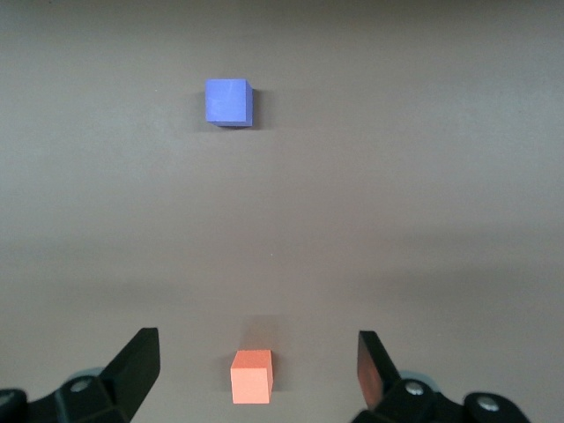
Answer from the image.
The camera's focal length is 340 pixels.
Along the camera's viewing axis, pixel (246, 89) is 49.4 cm out.
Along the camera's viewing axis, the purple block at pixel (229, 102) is 49.5 cm out.
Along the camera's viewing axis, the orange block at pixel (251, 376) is 55.7 cm out.
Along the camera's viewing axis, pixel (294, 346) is 60.8 cm out.
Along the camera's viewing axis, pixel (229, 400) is 63.2 cm out.
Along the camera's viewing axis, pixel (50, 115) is 57.9 cm out.
